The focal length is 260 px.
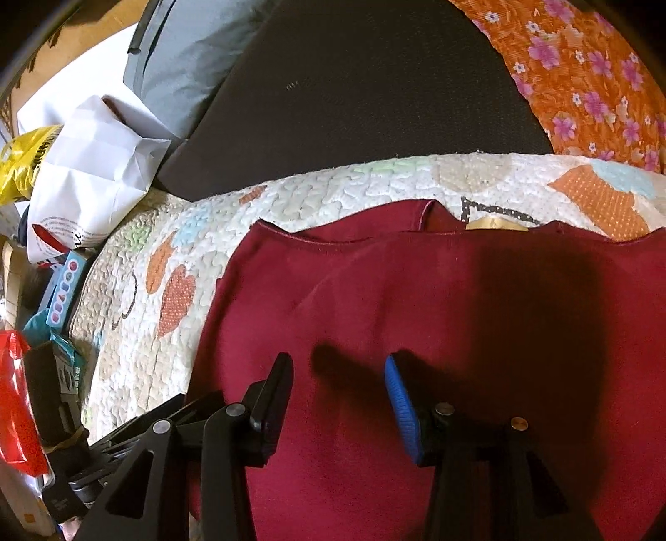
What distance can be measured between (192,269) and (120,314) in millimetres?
230

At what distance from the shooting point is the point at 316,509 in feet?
0.297

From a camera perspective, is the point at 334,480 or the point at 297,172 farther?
the point at 297,172

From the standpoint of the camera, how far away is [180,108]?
255 mm

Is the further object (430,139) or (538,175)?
(430,139)

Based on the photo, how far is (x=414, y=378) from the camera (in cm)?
10.0

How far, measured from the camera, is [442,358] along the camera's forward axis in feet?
0.323

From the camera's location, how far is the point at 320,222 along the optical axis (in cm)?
20.2

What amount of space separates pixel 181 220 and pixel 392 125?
0.352 meters

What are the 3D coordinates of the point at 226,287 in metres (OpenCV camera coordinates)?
(-0.074, -0.005, 0.167)

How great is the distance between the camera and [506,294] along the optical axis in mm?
95

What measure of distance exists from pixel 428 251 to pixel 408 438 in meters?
0.085

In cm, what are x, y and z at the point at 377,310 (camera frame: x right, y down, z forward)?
(2.0, 0.8, 11.9)

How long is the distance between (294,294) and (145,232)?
0.509m

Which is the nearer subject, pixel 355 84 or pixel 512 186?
pixel 512 186

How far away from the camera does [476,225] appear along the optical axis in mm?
128

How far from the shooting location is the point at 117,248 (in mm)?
416

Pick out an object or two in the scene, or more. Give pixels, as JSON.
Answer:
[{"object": "red plastic bag", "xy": [17, 399]}, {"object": "white paper bag", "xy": [91, 179]}, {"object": "yellow bag", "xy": [21, 162]}]
